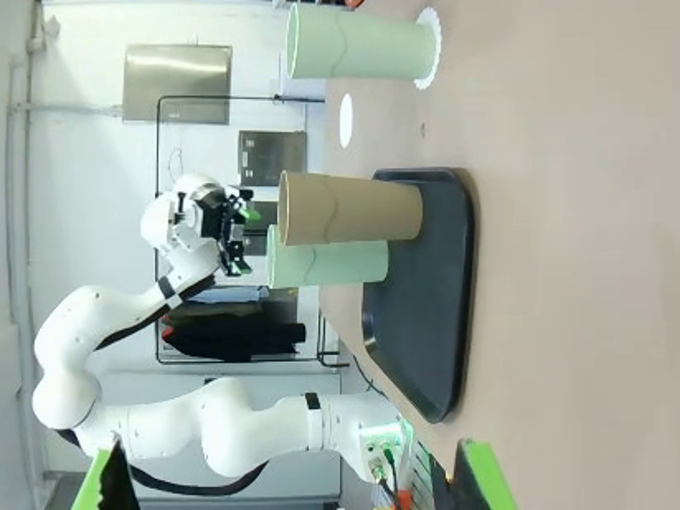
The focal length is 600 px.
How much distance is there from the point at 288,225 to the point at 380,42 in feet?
0.737

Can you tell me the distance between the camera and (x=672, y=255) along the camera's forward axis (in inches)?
11.81

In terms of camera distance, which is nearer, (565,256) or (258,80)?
(565,256)

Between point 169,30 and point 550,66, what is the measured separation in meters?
4.286

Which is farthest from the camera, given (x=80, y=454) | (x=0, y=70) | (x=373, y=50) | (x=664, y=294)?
(x=80, y=454)

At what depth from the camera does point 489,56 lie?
521 millimetres

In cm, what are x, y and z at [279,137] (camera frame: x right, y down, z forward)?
(-43.6, -87.0, 436.2)

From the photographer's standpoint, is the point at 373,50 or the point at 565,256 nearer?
the point at 565,256

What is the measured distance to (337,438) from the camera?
1.102 meters

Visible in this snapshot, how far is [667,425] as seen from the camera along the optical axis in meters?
0.294

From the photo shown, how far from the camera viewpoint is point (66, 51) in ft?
13.225

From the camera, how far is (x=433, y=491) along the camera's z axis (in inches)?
37.13

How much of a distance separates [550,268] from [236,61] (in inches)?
165.33

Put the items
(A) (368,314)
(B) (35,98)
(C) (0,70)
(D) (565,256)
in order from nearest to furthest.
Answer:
(D) (565,256), (A) (368,314), (C) (0,70), (B) (35,98)

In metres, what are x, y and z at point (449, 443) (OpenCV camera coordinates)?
(0.116, 0.193, 0.595)

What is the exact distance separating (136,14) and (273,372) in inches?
115.17

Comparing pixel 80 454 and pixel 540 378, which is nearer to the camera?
pixel 540 378

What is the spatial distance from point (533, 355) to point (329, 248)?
376 millimetres

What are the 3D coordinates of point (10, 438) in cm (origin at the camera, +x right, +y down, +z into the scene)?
(-237.3, 131.4, 373.4)

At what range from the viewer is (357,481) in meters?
4.075

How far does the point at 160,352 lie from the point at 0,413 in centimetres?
128.9

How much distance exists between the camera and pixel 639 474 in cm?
31.2

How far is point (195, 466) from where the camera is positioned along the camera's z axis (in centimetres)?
438.4
